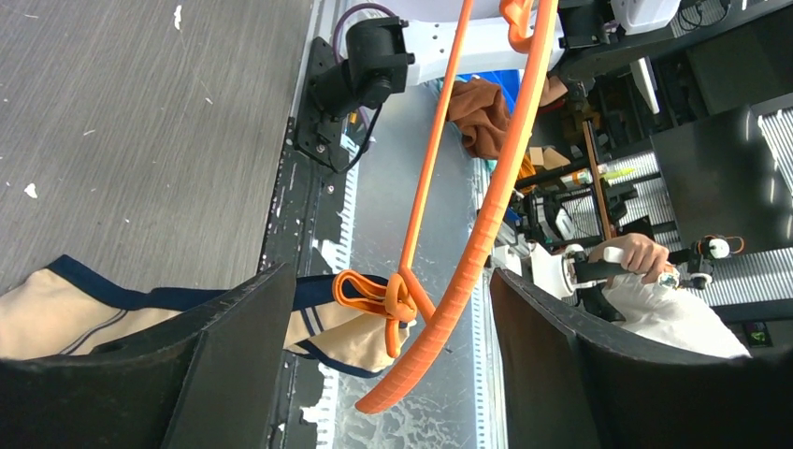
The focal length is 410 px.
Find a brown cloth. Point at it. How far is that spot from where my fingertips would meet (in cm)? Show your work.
Where the fingertips would meet: at (389, 275), depth ≈ 14.9 cm
Brown cloth: at (477, 112), depth ≈ 87.5 cm
Forward = object depth - fingertip depth = 87.5 - 14.9 = 72.6 cm
Right of the fingertips ≈ 17.8 cm
Down from the fingertips ≈ -26.5 cm
Straight-line distance = sqrt(forward^2 + right^2 + down^2) = sqrt(72.6^2 + 17.8^2 + (-26.5)^2) = 79.3 cm
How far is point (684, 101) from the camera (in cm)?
411.6
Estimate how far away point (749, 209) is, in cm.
302.3
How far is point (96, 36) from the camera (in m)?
0.348
